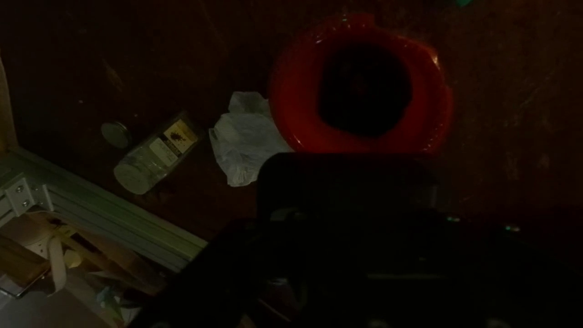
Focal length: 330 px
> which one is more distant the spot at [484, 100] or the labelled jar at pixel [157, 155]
When the spot at [484, 100] and the labelled jar at pixel [157, 155] are compared by camera distance, the farther is the labelled jar at pixel [157, 155].
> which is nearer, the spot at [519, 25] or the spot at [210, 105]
Comparing the spot at [519, 25] and the spot at [210, 105], the smaller distance from the camera belongs to the spot at [519, 25].
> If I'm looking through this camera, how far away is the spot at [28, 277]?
The spot at [28, 277] sits 18.7 in from the camera.
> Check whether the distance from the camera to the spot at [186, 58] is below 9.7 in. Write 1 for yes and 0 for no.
0
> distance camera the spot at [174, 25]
The distance between the lens and the spot at [174, 25] is 13.2 in.
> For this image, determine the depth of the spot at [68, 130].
The camera sees the spot at [68, 130] at a depth of 19.8 in.
